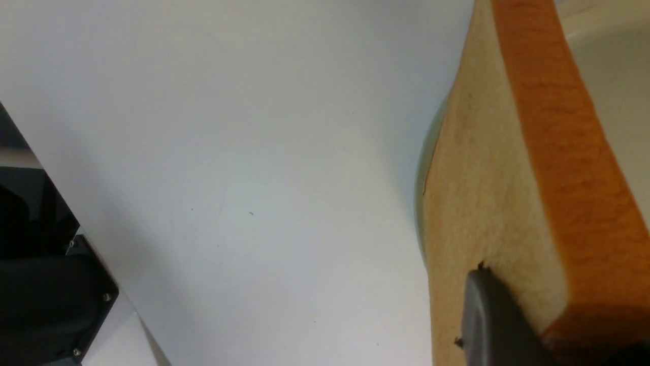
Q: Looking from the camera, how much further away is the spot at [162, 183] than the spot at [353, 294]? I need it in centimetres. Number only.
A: 10.1
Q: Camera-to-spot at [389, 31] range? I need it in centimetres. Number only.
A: 27.3
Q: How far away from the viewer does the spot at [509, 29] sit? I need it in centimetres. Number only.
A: 12.7
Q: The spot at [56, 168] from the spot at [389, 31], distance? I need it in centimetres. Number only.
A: 38.2
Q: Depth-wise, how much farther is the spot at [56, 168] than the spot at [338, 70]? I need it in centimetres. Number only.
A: 18.2
